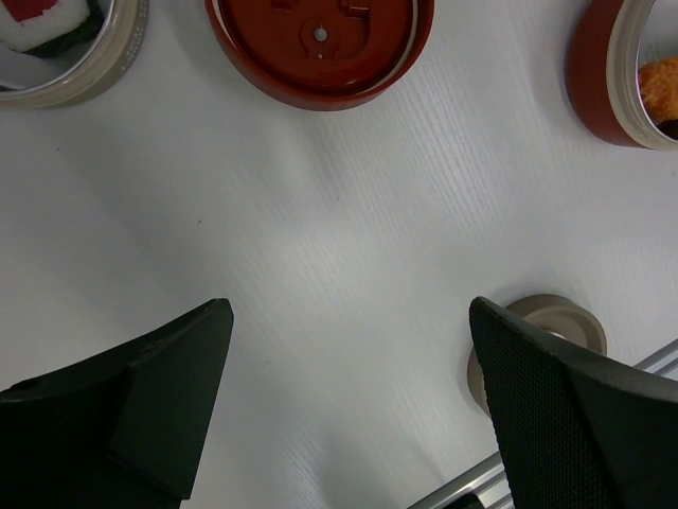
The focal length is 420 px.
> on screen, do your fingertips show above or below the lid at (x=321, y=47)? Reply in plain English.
The fingertips appear below the lid at (x=321, y=47) in the picture.
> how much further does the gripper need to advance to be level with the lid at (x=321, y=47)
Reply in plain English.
In the pointing direction, the distance still to close between the jaws and the lid at (x=321, y=47) is 13.8 centimeters.
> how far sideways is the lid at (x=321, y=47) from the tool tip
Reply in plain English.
Taken left-right from the claw, the lid at (x=321, y=47) is located 1.4 centimeters to the left.
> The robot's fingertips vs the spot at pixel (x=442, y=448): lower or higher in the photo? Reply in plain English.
The robot's fingertips are higher in the photo.
